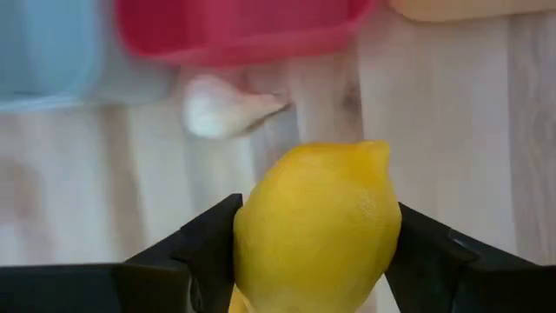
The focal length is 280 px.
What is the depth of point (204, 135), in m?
0.177
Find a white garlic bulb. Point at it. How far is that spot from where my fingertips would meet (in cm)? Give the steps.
Where the fingertips would meet: pixel (306, 208), depth ≈ 11.0 cm
White garlic bulb: pixel (228, 106), depth ≈ 16.6 cm
Forward = object depth - fingertip depth = 16.6 - 11.0 = 5.6 cm
Right of the fingertips ≈ -4.1 cm
Down from the fingertips ≈ -5.0 cm
Distance = sqrt(forward^2 + right^2 + down^2) = sqrt(5.6^2 + (-4.1)^2 + (-5.0)^2) = 8.6 cm
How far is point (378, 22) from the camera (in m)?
0.177
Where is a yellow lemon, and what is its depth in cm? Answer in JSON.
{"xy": [317, 221], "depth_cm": 7.2}
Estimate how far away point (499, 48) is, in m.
0.167
